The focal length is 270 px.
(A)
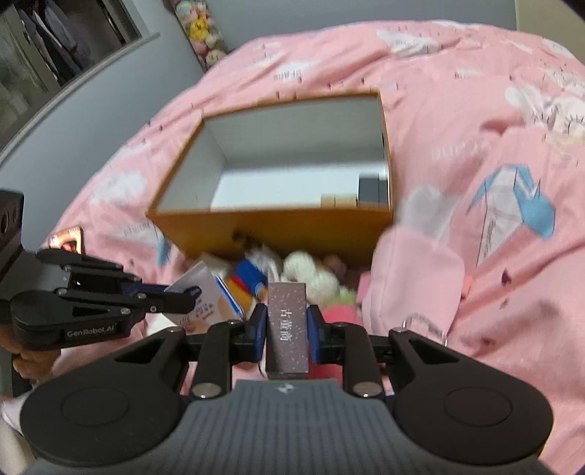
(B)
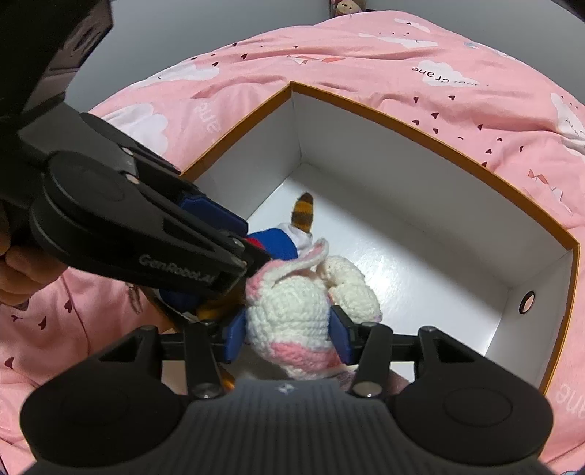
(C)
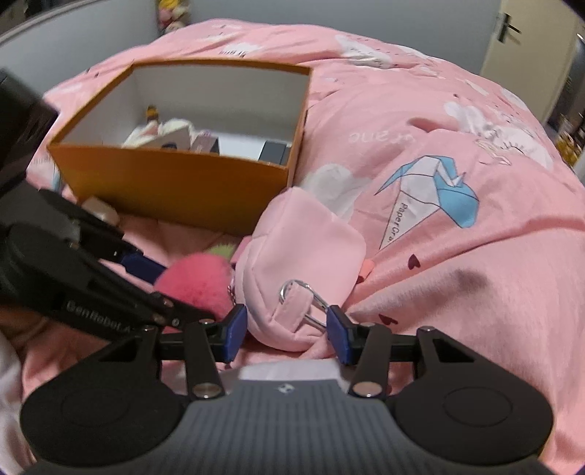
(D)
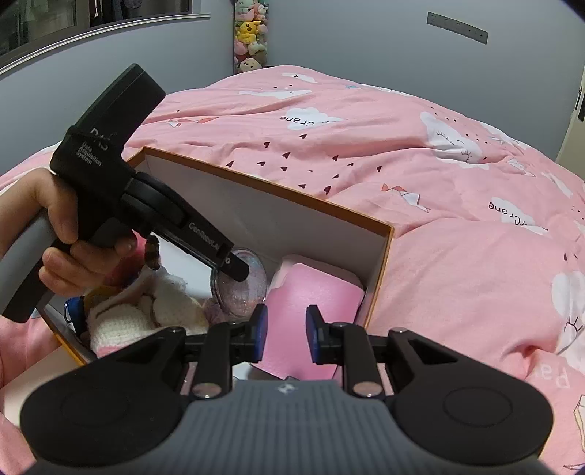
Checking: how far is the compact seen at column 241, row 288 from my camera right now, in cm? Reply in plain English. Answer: 23.7 cm or so.
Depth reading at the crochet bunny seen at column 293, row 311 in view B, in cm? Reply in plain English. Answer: It's about 13.0 cm away.
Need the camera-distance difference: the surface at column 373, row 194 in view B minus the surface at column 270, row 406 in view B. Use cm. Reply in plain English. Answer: It's 23.6 cm farther away.
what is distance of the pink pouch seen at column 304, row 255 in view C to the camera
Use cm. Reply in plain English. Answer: The pink pouch seen at column 304, row 255 in view C sits about 19.6 cm away.
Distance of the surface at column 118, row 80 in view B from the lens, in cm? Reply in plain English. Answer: Depth: 95.7 cm.
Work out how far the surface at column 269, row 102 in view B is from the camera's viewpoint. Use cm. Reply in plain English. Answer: The depth is 22.7 cm.
